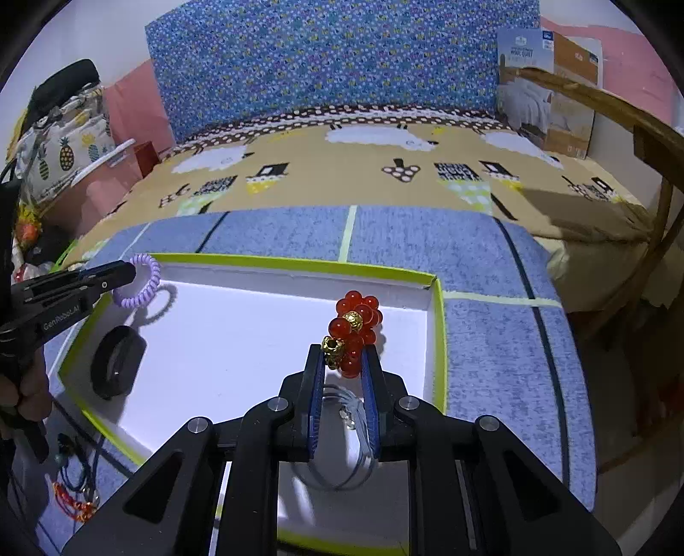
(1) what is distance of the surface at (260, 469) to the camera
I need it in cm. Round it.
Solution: 5
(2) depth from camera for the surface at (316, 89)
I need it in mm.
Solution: 941
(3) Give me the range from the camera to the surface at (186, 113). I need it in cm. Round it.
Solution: 97
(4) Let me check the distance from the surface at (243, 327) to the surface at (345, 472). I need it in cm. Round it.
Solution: 12
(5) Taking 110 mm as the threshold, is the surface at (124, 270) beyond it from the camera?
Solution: yes
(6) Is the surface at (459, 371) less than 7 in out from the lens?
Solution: yes
